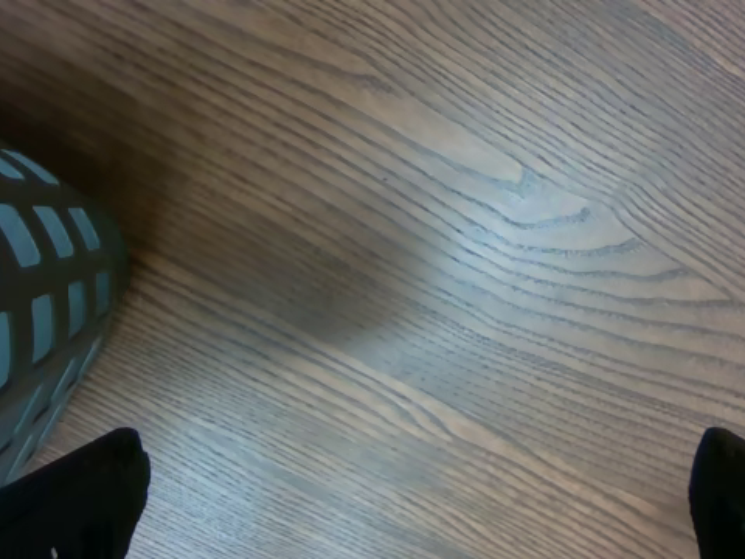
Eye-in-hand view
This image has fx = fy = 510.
The grey basket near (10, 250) — how much sideways and how much up or down to line up? (Unit: cm) No need to be exact.

10 to the left and 2 up

Approach-axis distance from fingertips to the grey basket, please. (Unit: cm) No need to be exact.

5

